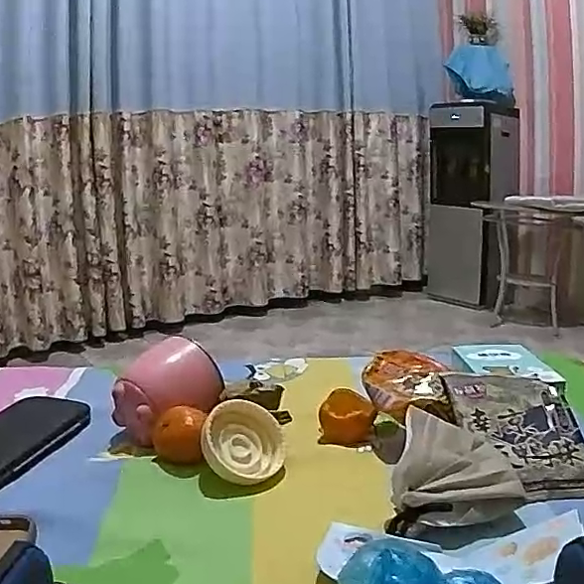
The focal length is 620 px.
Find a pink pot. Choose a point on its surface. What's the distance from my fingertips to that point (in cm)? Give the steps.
Where the fingertips would meet: pixel (298, 535), depth ≈ 13.1 cm
Pink pot: pixel (176, 372), depth ≈ 47.1 cm
Forward = object depth - fingertip depth = 47.1 - 13.1 = 34.0 cm
Right of the fingertips ≈ -9.5 cm
Down from the fingertips ≈ -3.7 cm
Straight-line distance = √(forward² + right² + down²) = √(34.0² + (-9.5)² + (-3.7)²) = 35.5 cm
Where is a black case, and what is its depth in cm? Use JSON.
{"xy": [27, 430], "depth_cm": 47.9}
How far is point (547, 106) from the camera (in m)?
2.67
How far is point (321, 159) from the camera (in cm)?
285.7
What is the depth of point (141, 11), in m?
2.17
